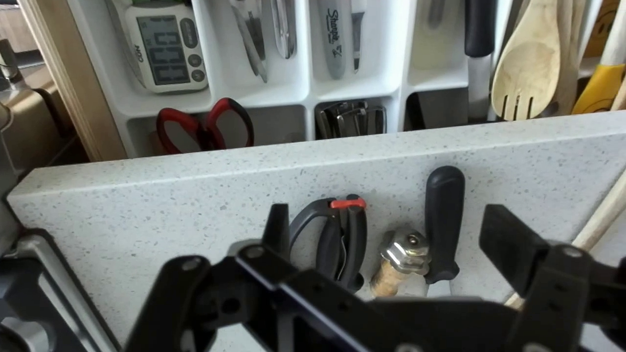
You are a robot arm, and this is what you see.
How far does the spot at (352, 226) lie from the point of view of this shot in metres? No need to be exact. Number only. 0.28
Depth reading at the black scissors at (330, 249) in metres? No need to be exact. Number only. 0.30
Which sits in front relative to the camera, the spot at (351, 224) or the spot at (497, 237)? spot at (497, 237)
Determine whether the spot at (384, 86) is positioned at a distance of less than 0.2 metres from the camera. No
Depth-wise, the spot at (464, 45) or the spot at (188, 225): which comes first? spot at (188, 225)
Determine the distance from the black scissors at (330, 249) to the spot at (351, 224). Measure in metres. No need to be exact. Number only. 0.03
